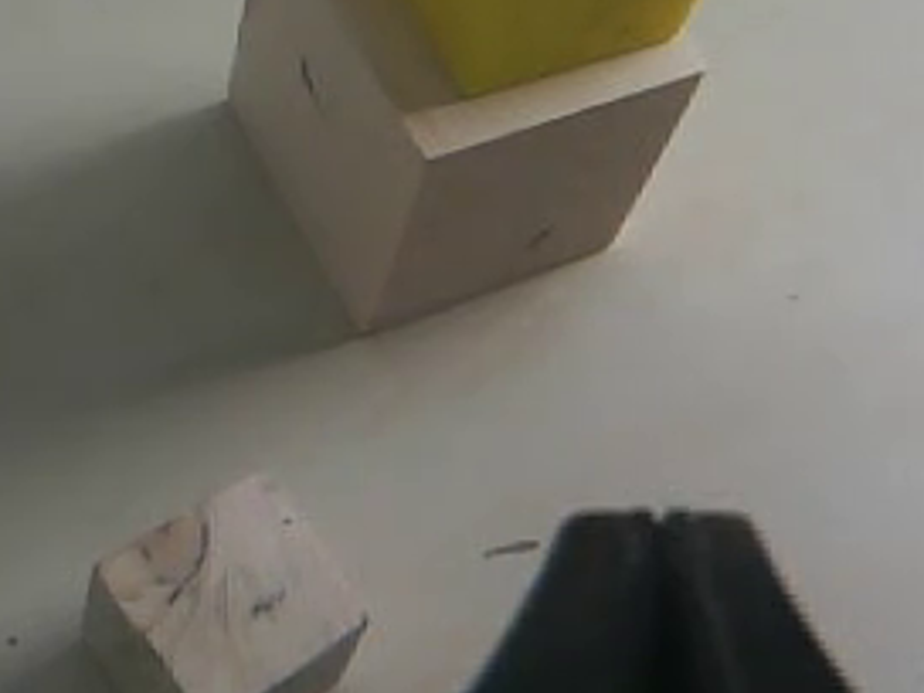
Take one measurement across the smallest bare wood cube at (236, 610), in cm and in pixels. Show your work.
Physical size ~ 5.0 cm
Endpoints: (120, 691), (327, 548)
Size in the image = sqrt((327 - 120)**2 + (691 - 548)**2) = 252 px
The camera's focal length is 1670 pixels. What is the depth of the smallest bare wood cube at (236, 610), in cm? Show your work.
Distance = focal length * physical size / size in the image = 1670 * 5.0 / 252 = 33.1 cm
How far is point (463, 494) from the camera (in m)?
0.402
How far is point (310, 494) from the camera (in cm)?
39.0
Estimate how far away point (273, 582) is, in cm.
33.6
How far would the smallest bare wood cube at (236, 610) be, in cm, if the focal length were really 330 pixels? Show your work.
Distance = focal length * physical size / size in the image = 330 * 5.0 / 252 = 6.5 cm
